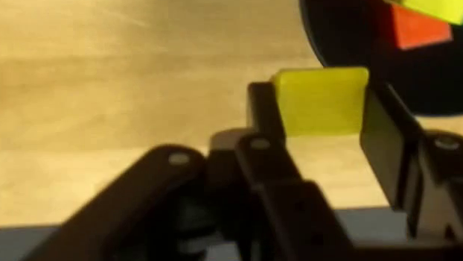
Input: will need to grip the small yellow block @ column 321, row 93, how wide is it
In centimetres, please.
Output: Best guess: 2.7 centimetres.
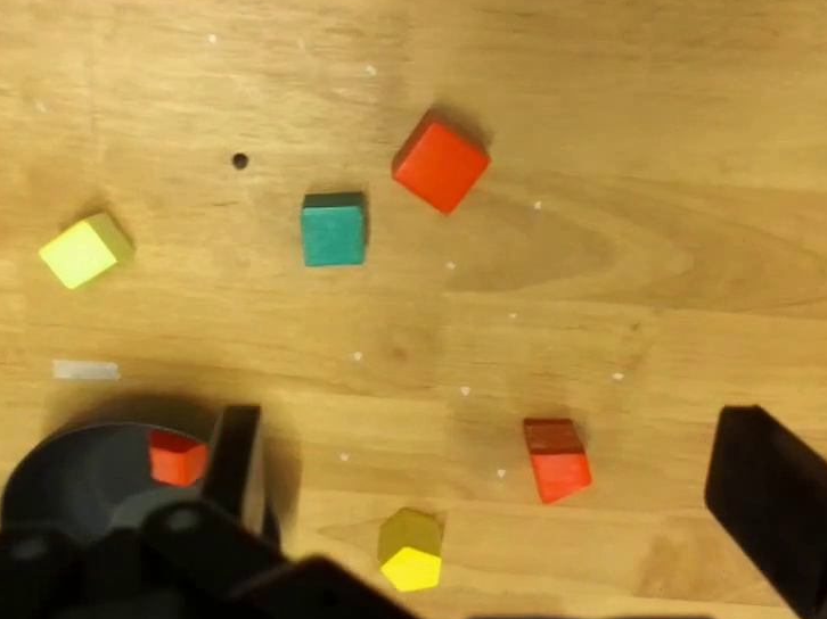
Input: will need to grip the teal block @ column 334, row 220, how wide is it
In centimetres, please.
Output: Best guess: 3.4 centimetres.
